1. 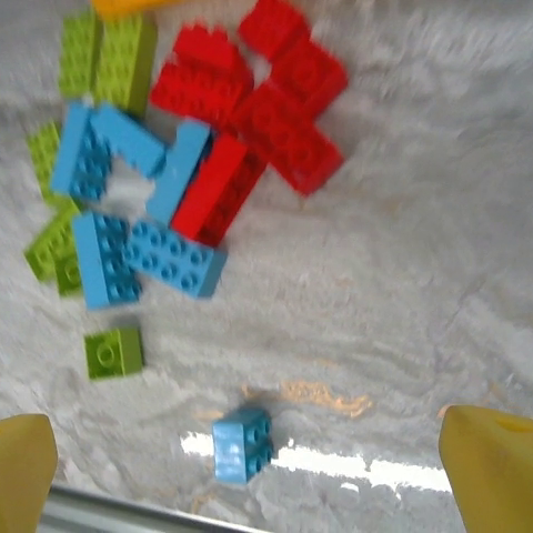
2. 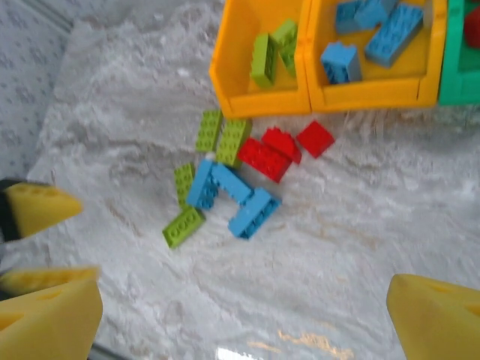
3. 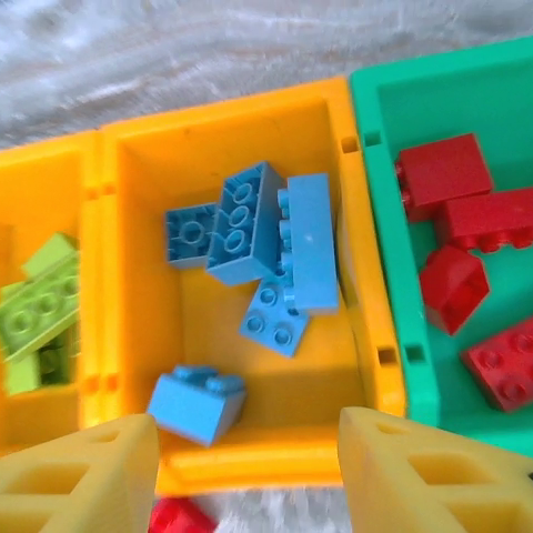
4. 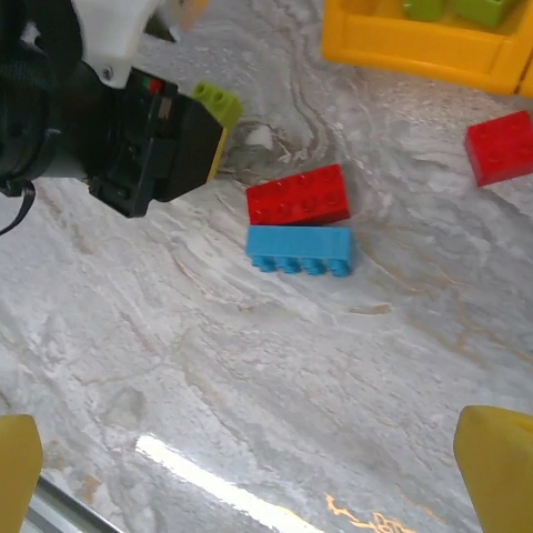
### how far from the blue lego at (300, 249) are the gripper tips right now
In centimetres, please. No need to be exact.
17 cm

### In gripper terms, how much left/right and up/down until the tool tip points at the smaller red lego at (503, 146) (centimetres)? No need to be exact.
15 cm right; 3 cm up

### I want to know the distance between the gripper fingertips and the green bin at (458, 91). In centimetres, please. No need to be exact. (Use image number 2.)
28 cm

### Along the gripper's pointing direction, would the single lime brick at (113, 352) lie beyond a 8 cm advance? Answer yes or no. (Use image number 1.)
yes

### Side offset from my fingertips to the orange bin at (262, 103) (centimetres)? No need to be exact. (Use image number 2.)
3 cm right

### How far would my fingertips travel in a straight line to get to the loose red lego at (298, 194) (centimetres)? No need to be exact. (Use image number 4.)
20 cm

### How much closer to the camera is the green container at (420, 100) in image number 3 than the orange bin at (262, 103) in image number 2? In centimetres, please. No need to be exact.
16 cm

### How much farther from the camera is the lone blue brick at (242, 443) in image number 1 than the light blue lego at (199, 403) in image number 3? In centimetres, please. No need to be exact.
5 cm

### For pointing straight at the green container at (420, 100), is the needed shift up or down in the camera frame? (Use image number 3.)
up

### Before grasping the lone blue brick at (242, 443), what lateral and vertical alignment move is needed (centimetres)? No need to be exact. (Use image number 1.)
0 cm left; 11 cm down

